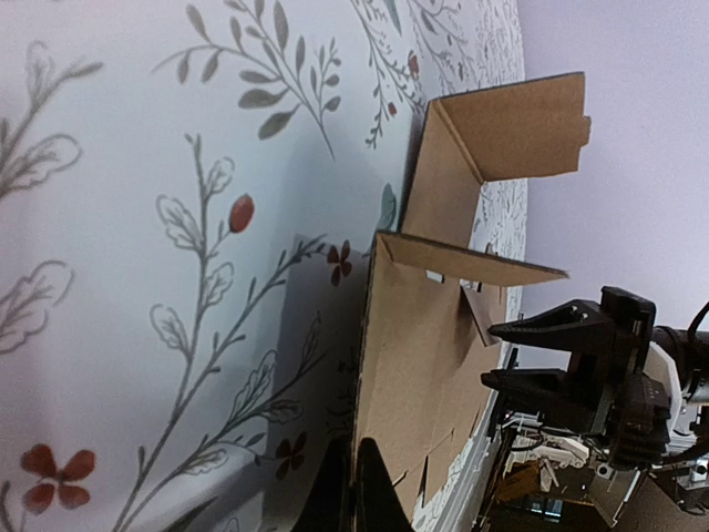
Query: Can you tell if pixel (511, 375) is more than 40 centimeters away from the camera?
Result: No
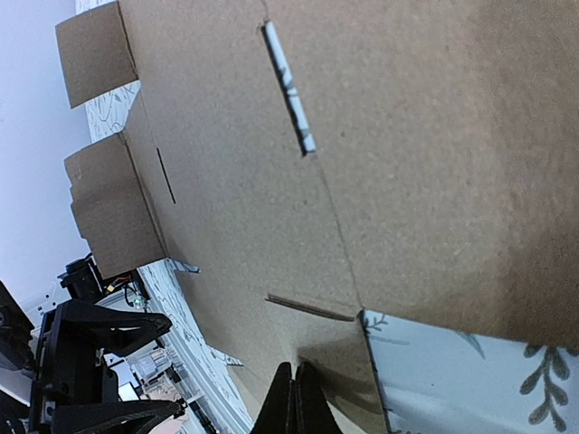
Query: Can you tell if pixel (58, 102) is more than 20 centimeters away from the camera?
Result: Yes
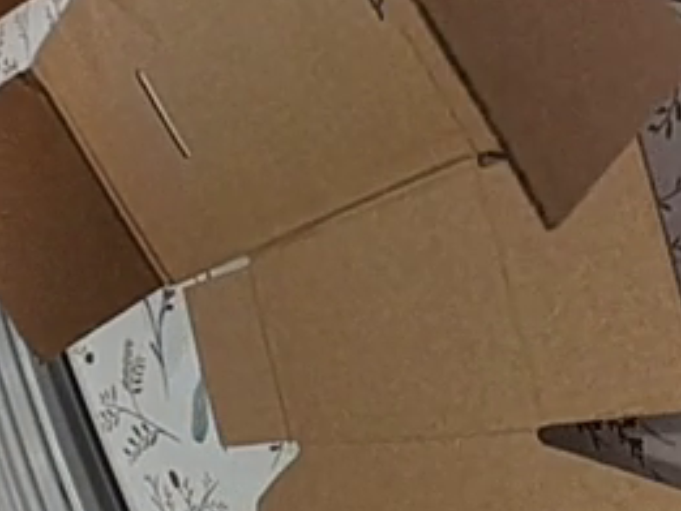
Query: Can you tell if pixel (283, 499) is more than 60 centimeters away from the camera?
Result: No
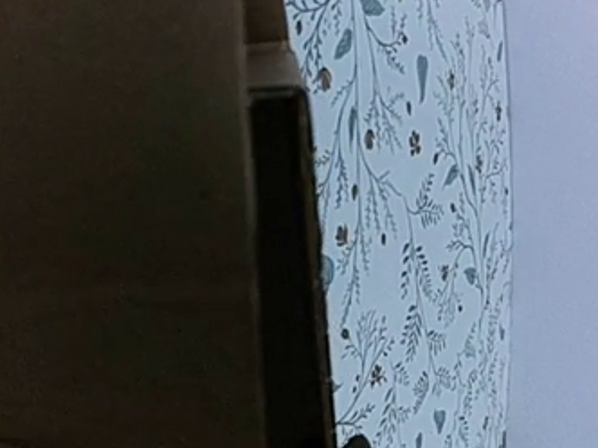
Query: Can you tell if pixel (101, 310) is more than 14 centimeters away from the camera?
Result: No
